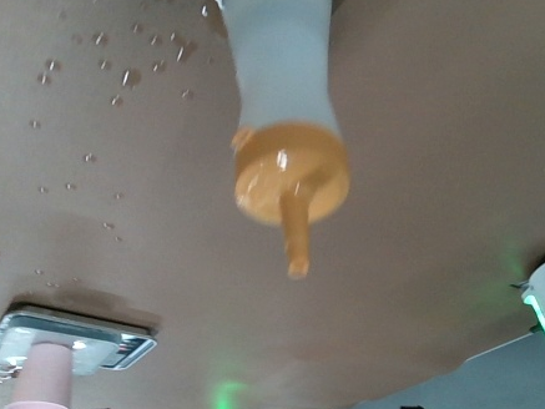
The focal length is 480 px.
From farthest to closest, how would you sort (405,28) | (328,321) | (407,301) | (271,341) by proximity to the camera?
(271,341), (328,321), (407,301), (405,28)

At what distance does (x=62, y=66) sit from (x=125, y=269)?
286 millimetres

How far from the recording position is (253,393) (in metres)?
1.012

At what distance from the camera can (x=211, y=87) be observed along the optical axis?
37.2 centimetres

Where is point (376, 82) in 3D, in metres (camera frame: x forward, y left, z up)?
(0.374, -0.079, 0.093)

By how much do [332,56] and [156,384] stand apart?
2.570 ft

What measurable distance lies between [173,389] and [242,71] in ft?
2.794

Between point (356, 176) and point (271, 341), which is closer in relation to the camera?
point (356, 176)

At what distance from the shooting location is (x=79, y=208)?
0.482 metres

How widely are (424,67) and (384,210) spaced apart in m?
0.179

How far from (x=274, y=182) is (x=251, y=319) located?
0.528 metres

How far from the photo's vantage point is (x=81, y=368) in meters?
0.719

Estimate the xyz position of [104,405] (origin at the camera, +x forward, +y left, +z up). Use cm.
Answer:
(102.5, 36.4, -43.6)

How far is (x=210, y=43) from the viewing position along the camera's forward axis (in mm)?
343

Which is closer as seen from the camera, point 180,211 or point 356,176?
point 356,176

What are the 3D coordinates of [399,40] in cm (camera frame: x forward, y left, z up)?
(34.6, -9.0, 11.6)

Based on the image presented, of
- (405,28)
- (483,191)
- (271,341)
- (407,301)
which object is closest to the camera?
(405,28)

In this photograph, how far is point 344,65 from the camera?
0.360 m

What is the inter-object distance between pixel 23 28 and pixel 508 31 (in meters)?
0.330

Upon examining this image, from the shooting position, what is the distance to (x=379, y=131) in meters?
0.415

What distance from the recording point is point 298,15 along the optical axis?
0.273 metres

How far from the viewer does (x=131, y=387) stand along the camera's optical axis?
0.933 m

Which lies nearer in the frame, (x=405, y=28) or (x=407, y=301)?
(x=405, y=28)
